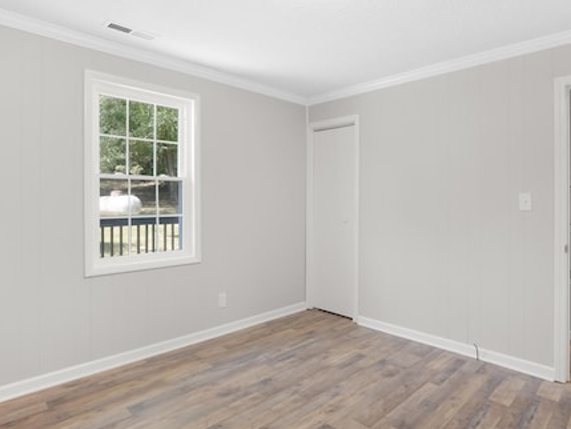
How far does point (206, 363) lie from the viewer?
127 inches

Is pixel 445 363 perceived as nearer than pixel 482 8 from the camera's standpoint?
No

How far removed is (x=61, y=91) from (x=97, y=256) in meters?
1.29

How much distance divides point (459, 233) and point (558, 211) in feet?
2.57

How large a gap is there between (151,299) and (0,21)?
2.27 metres

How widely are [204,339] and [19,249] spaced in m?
1.73

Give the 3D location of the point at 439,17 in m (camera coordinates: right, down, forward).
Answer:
(1.06, -1.35, 2.54)

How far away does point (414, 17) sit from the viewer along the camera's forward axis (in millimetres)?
2546

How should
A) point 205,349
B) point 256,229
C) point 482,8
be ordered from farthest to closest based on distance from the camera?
1. point 256,229
2. point 205,349
3. point 482,8

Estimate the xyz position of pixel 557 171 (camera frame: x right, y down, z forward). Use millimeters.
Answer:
(2051, -327, 2770)

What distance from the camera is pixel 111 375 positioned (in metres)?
3.03

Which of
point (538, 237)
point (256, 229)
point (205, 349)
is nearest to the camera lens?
point (538, 237)

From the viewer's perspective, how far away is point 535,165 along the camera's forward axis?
2.88m

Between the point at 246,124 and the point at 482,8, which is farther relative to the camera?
the point at 246,124

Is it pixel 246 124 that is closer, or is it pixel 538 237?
pixel 538 237

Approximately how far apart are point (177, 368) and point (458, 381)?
7.15 ft

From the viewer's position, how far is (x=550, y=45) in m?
2.78

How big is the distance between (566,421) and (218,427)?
6.92 feet

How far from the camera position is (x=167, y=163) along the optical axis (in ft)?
11.8

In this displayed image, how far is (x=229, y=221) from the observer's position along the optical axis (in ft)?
12.9

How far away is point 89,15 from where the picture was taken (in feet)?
8.59

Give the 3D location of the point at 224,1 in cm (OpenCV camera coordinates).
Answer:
(-38, -134, 240)

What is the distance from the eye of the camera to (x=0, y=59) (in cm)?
263
